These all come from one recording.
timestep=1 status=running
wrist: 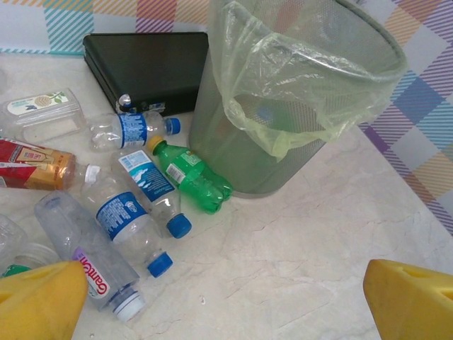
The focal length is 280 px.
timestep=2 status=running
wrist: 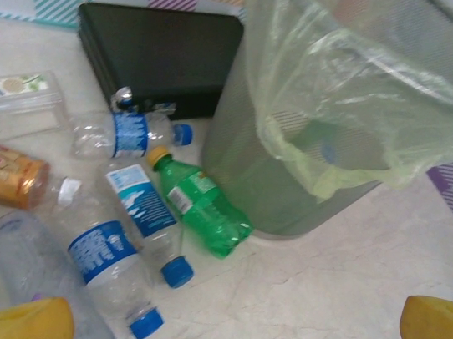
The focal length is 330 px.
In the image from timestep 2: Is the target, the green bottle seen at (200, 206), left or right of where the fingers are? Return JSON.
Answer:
{"answer": "left"}
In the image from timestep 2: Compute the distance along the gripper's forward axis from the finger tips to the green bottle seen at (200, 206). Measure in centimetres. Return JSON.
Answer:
{"answer_cm": 26.8}
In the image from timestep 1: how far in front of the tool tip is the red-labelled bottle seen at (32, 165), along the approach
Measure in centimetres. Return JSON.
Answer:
{"answer_cm": 25.3}
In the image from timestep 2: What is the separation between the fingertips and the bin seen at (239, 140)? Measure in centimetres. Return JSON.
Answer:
{"answer_cm": 28.3}
